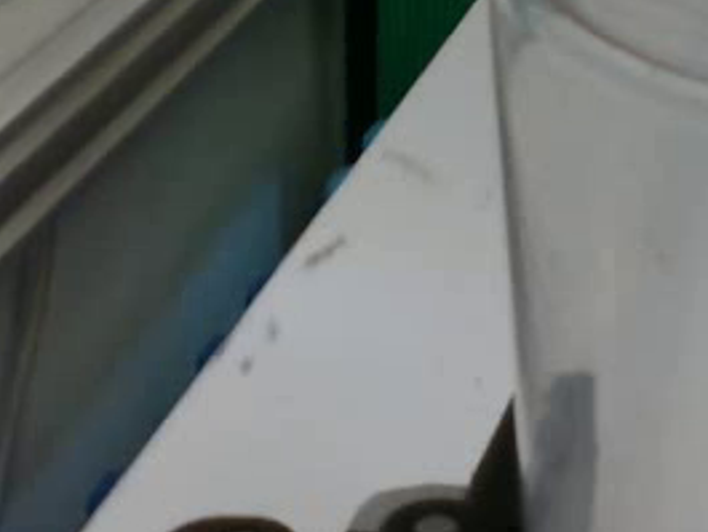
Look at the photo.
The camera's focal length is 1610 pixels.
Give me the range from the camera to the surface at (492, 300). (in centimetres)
about 46.9 centimetres
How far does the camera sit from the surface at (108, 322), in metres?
about 0.838 metres
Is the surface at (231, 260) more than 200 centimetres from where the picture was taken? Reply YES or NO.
NO
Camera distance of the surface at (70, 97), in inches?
about 23.7 inches
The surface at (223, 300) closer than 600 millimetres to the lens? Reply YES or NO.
NO
